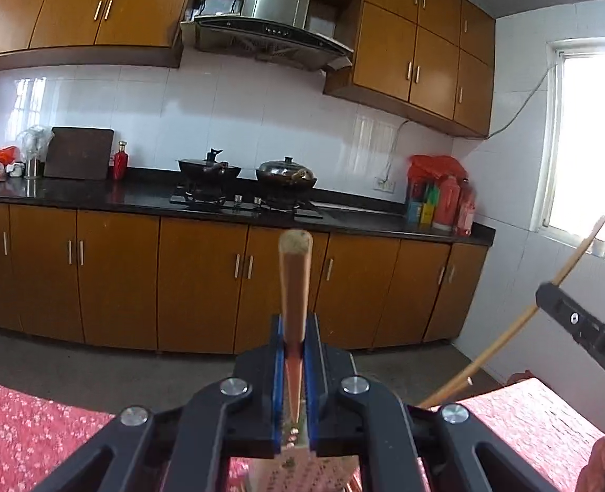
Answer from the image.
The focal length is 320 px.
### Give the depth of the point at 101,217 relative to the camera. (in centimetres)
112.6 centimetres

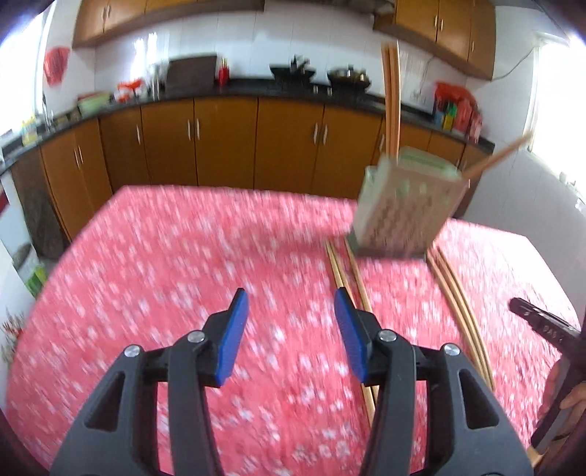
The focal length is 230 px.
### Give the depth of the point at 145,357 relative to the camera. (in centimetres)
6.2 centimetres

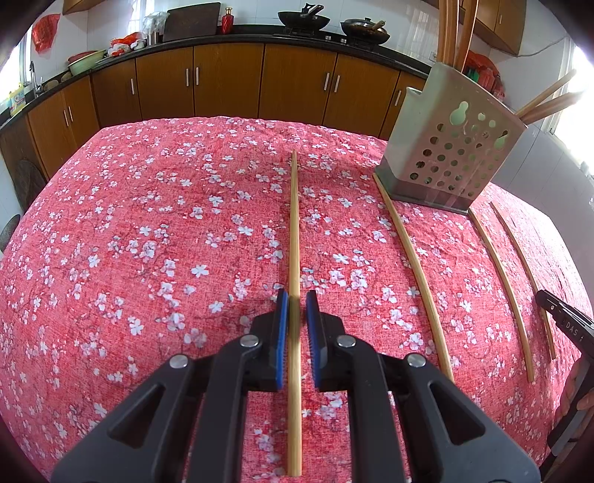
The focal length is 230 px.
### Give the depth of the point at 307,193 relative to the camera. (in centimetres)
19.4 centimetres

